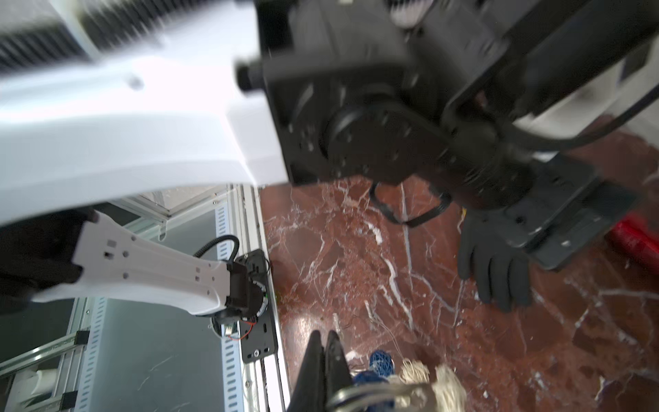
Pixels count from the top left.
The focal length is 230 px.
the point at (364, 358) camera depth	39 cm
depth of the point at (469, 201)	17 cm
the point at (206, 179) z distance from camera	10 cm
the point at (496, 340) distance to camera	34 cm
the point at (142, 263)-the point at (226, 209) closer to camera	the point at (142, 263)
